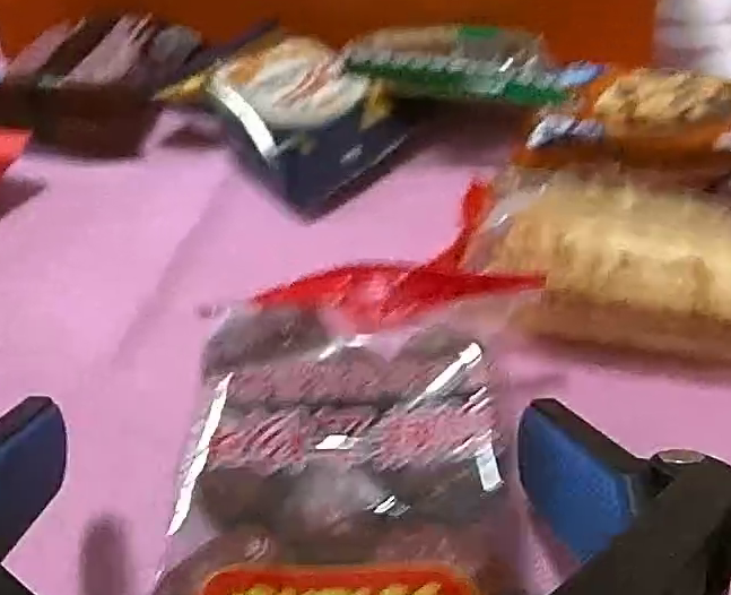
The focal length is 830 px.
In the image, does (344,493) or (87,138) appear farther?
(87,138)

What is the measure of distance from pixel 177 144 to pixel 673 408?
190mm

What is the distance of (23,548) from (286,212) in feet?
0.42

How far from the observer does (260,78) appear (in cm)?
27.3

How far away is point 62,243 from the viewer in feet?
0.82

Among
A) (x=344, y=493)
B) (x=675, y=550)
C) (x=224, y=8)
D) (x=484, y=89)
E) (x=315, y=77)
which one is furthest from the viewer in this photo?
(x=224, y=8)

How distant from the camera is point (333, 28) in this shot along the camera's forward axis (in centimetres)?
31.2

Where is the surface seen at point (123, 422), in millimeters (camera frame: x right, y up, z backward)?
(-57, -30, -193)

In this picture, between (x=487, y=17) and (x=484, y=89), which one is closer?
(x=484, y=89)

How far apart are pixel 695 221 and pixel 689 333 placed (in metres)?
0.03

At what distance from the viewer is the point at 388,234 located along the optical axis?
0.24 metres

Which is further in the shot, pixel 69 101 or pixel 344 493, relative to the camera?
pixel 69 101

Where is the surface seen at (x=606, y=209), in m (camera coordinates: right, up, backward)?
(0.060, 0.021, -0.202)

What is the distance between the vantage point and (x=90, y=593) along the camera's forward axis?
6.22 inches

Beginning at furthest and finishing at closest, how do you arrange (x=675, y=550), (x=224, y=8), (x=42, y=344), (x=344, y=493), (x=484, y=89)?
1. (x=224, y=8)
2. (x=484, y=89)
3. (x=42, y=344)
4. (x=344, y=493)
5. (x=675, y=550)

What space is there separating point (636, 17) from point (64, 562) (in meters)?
0.26

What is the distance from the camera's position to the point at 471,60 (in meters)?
0.25

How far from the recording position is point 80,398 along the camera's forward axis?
20.0cm

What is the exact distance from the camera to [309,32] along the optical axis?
0.32 meters

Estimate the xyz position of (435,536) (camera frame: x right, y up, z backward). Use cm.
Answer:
(1.0, -3.3, -11.5)

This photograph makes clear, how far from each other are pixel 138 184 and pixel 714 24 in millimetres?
249

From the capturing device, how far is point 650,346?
191 millimetres

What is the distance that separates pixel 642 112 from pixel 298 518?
16.8 centimetres
